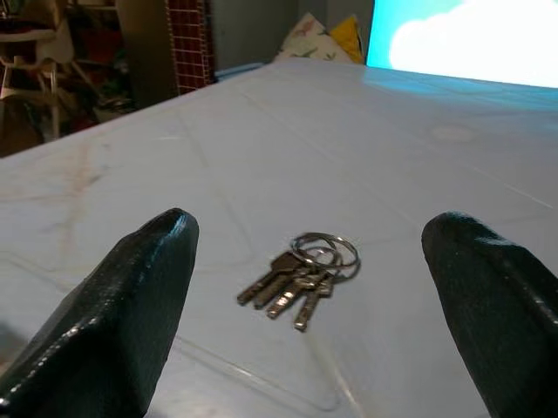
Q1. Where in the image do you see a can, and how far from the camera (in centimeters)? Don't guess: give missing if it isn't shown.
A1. missing

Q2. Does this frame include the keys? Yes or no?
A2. Yes

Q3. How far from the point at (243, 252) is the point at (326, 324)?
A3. Roughly 6.9cm in a straight line.

